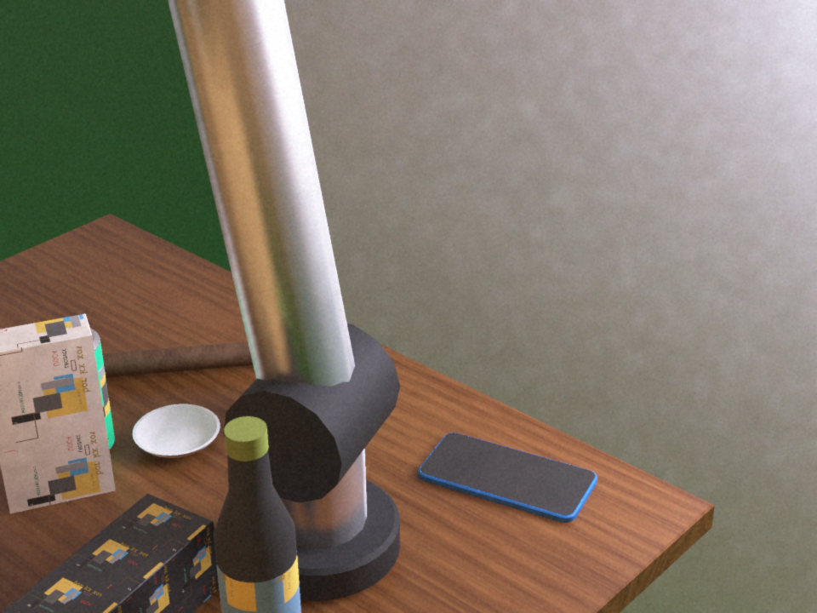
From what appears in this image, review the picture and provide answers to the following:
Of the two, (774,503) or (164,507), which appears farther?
(774,503)

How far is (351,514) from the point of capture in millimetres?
1164

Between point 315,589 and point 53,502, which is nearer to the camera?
point 315,589

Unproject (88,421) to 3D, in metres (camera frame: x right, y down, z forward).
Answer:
(-0.286, 0.103, 1.244)

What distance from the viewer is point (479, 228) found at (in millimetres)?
1783

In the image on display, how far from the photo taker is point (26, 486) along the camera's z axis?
1255 millimetres

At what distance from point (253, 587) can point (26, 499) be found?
1.111ft

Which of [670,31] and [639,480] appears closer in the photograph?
[639,480]

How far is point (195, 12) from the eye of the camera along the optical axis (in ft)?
3.125

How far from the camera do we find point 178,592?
1.124m

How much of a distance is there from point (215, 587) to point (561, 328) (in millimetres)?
713

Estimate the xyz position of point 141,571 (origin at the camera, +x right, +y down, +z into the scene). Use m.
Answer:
(-0.208, 0.207, 1.089)

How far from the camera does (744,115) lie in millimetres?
1450

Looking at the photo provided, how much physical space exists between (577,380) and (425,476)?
52.2 centimetres

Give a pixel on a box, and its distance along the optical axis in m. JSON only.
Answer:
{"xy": [51, 415], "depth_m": 1.228}

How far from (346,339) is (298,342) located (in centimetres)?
5.0

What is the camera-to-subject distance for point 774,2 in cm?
137.5

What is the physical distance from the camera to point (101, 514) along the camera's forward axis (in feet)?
4.141

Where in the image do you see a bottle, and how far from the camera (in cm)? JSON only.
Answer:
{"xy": [254, 529], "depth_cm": 99.9}
